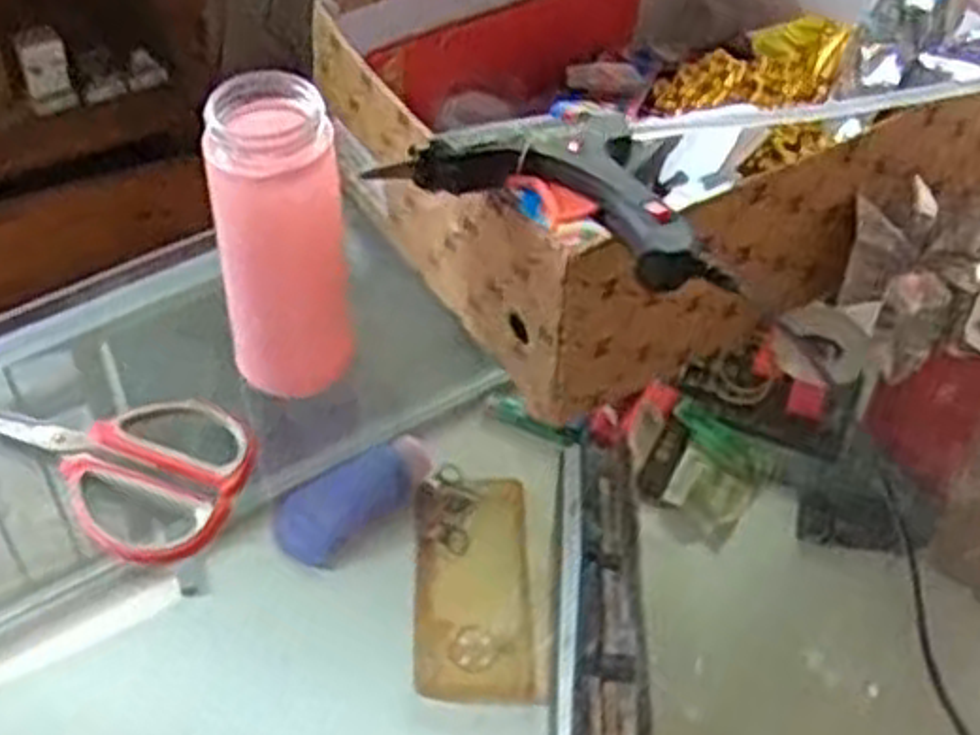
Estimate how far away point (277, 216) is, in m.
0.565
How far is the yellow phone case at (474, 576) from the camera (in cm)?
81.0
